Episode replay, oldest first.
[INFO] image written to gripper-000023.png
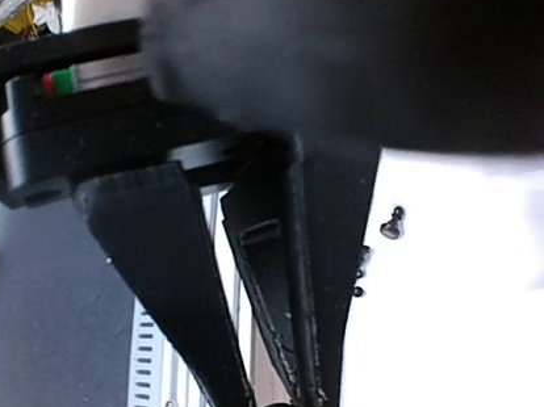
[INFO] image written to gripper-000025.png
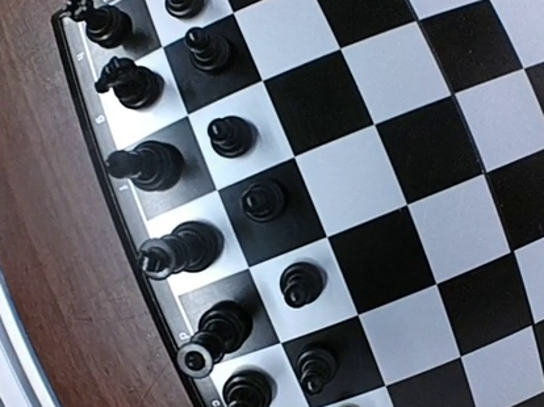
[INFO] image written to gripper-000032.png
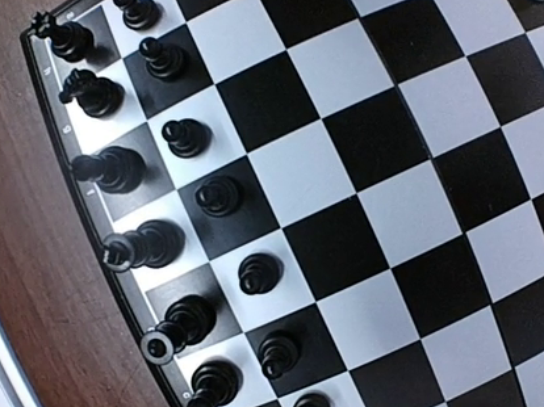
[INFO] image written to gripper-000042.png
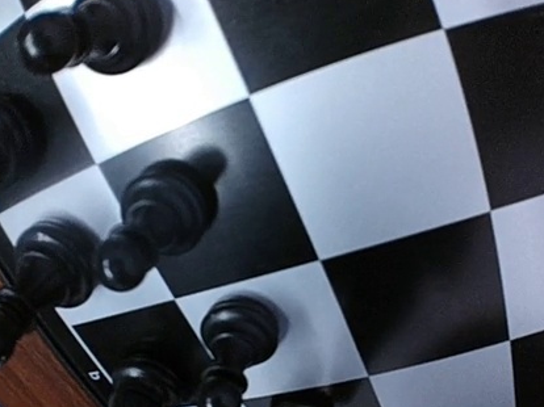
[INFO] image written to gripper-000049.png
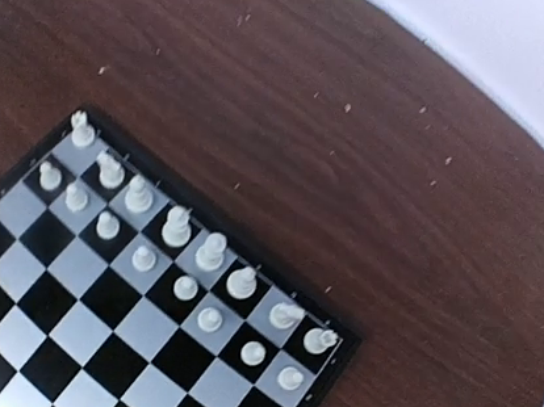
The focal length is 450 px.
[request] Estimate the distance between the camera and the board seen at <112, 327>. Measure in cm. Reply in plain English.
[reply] The distance between the lens and the board seen at <112, 327> is 27.0 cm.
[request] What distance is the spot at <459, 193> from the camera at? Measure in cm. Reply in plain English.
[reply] Seen from the camera, the spot at <459, 193> lies at a depth of 40.2 cm.
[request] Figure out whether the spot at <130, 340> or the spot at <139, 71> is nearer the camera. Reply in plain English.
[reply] In the depth comparison of the spot at <139, 71> and the spot at <130, 340>, the closer one is the spot at <130, 340>.
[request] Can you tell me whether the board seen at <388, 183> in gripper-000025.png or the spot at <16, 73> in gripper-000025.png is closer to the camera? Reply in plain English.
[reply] Of the spot at <16, 73> in gripper-000025.png and the board seen at <388, 183> in gripper-000025.png, the one nearer the lens is the board seen at <388, 183> in gripper-000025.png.
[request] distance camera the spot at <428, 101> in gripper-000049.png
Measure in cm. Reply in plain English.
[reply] The picture puts the spot at <428, 101> in gripper-000049.png at a depth of 43.6 cm.
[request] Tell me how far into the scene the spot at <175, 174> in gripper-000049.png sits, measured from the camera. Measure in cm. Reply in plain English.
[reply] Along the camera's viewing axis, the spot at <175, 174> in gripper-000049.png is 33.7 cm out.
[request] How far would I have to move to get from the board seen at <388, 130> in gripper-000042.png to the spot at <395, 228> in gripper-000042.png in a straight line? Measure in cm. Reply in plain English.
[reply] A straight line from the board seen at <388, 130> in gripper-000042.png to the spot at <395, 228> in gripper-000042.png would be 1.7 cm long.
